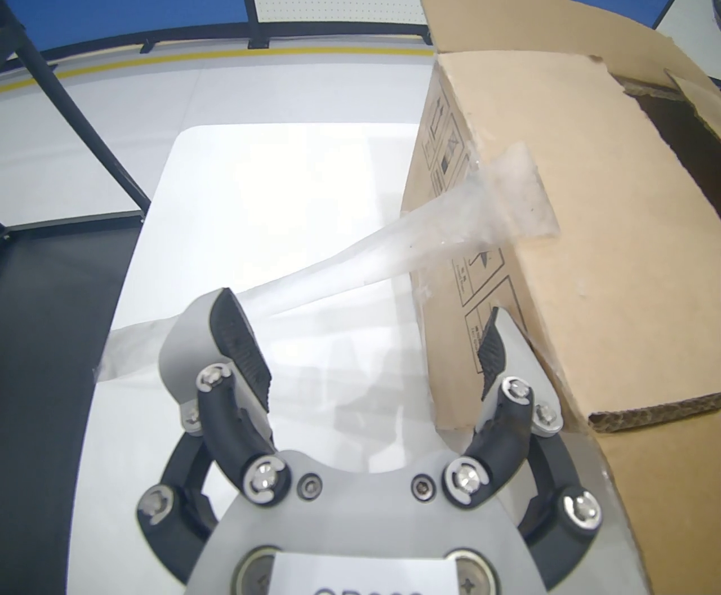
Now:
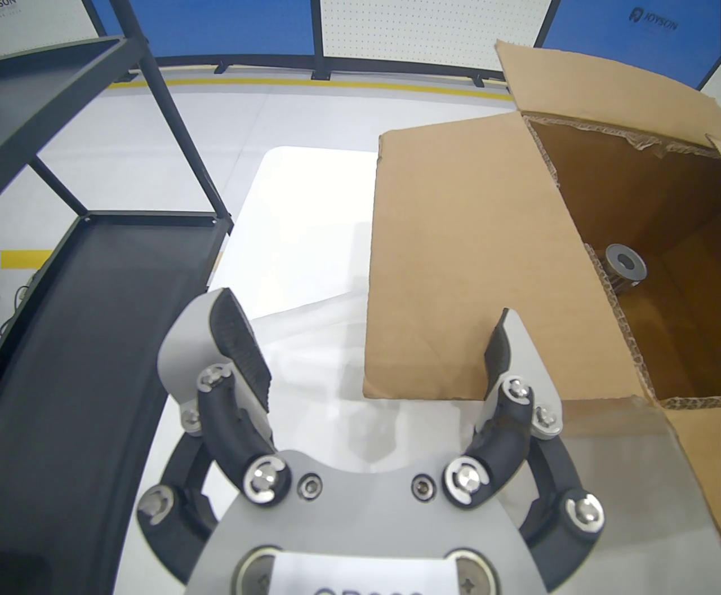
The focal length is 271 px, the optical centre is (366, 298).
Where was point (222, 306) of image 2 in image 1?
on the gripper
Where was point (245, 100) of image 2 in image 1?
[177, 78]
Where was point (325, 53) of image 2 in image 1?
[260, 18]
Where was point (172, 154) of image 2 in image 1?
hidden
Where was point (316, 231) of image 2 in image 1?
[241, 221]
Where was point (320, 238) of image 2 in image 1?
[245, 228]
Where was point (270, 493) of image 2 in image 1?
on the gripper
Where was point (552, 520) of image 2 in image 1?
on the gripper
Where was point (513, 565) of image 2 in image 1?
on the gripper
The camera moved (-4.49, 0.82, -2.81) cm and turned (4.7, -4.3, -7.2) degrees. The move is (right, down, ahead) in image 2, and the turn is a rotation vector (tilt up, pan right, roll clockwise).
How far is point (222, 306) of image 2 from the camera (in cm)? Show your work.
In image 1: it moves with the camera, so can't triangulate
Estimated depth ≈ 9.9 cm
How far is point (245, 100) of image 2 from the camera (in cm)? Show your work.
In image 1: (177, 78)
Lens distortion: too large to triangulate
Estimated depth ≈ 167.4 cm
